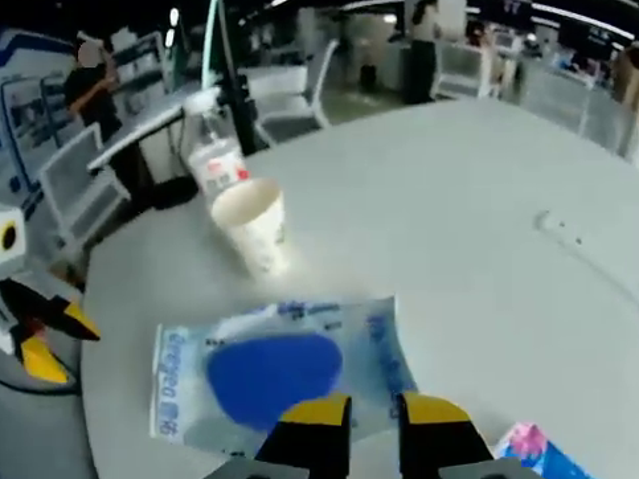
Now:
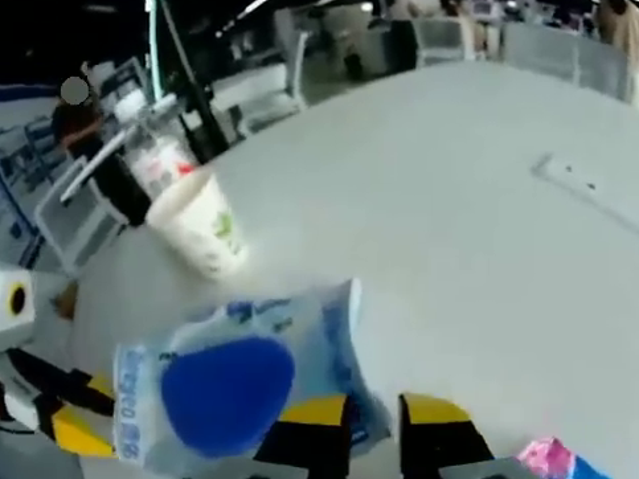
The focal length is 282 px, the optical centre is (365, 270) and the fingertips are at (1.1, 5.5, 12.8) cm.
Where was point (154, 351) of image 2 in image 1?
[199, 336]
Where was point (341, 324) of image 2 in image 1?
[386, 331]
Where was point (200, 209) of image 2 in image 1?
[268, 219]
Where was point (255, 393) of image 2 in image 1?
[303, 381]
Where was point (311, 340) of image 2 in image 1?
[357, 341]
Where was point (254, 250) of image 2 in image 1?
[298, 257]
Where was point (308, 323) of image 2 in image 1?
[356, 327]
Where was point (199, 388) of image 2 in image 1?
[248, 373]
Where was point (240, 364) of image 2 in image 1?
[294, 355]
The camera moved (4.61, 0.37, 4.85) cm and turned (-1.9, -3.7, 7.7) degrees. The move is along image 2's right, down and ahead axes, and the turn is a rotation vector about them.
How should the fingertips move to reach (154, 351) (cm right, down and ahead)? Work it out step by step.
Match in image 1: (199, 336)
Lens distortion: too large to triangulate
Depth ≈ 16.9 cm
Right of the camera ≈ -16.6 cm
Down from the camera ≈ 6.4 cm
From the fingertips = (right, down, depth) - fingertips = (-16.6, 6.4, 16.9) - (1.1, 5.5, 12.8) = (-17.7, 0.9, 4.1) cm
Is that point where the fingertips would close? no
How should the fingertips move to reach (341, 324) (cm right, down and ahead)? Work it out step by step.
Match in image 1: (386, 331)
Lens distortion: small
Without the rotation = (386, 331) rotated by (1.9, 3.7, -7.7) degrees = (412, 317)
Shift in x = 412 - 341 = 71 px
Pixels from centre = 412 - 365 = 47 px
Depth = (focal length · move right - pixels from centre · move ahead) / shift = (282 · 4.61 - 47 · 4.85) / 71 = (1300.02 - 227.95) / 71 = 1072.07 / 71 = 15.1 cm
Right of the camera = (x - centre x) · depth / focal length = (341 - 365) · 15.1 / 282 = -1.3 cm
Down from the camera = (y - centre y) · depth / focal length = (324 - 270) · 15.1 / 282 = 2.9 cm
From the fingertips = (right, down, depth) - fingertips = (-1.3, 2.9, 15.1) - (1.1, 5.5, 12.8) = (-2.4, -2.6, 2.3) cm
Is that point where the fingertips would close? no
